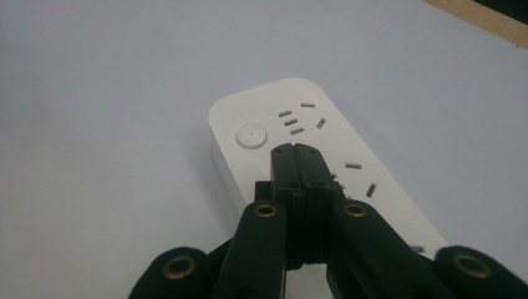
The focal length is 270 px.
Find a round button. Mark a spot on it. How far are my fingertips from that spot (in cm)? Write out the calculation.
Where the fingertips would meet: at (285, 165), depth ≈ 11.2 cm
Round button: at (250, 135), depth ≈ 13.2 cm
Ahead = object depth − fingertip depth = 13.2 − 11.2 = 2.0 cm
Right of the fingertips ≈ -1.5 cm
Down from the fingertips ≈ -1.3 cm
Straight-line distance = √(ahead² + right² + down²) = √(2.0² + (-1.5)² + (-1.3)²) = 2.8 cm
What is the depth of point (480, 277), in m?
0.050
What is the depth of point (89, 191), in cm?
14.7
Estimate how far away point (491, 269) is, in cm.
5.2
